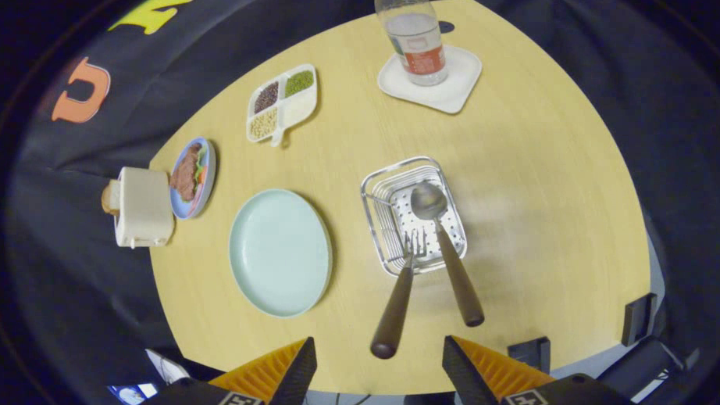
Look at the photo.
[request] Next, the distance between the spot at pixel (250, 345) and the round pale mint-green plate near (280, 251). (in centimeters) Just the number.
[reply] 24.7
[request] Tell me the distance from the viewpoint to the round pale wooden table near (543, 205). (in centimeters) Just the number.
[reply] 23.6
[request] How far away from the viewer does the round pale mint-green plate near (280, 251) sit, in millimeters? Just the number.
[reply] 365
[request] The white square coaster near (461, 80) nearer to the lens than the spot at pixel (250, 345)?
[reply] Yes
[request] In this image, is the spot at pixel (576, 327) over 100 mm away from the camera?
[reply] Yes
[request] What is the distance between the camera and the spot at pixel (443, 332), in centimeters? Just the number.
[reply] 25.3
